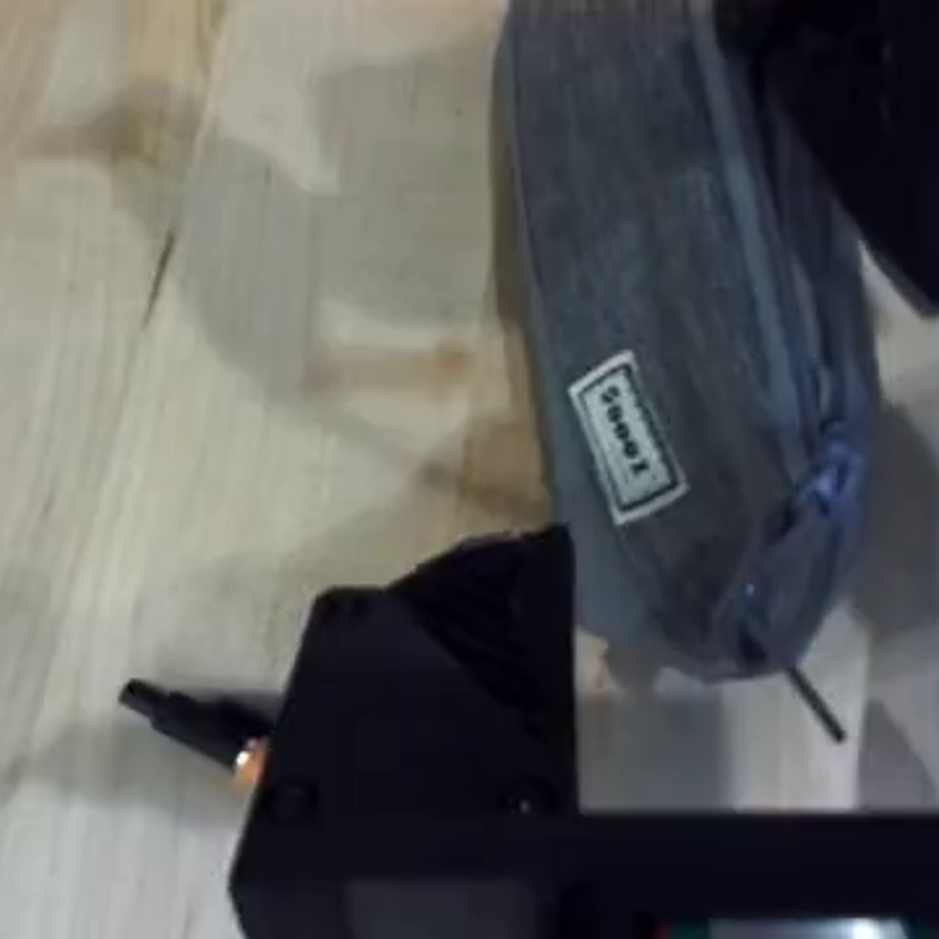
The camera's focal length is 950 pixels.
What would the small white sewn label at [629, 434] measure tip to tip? ~1.4 inches
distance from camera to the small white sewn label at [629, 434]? ~8.6 inches
